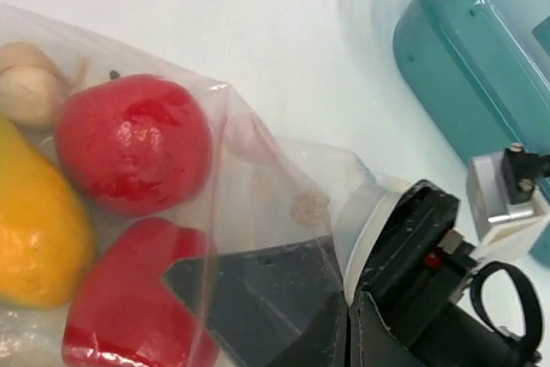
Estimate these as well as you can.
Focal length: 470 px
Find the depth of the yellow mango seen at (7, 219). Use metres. 0.19 m
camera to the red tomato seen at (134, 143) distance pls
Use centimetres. 22 cm
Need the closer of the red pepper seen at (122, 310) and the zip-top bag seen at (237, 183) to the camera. the red pepper
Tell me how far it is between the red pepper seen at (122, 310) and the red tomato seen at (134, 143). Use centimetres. 8 cm
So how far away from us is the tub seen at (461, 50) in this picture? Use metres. 0.36 m
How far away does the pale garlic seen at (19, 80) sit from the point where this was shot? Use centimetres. 22 cm
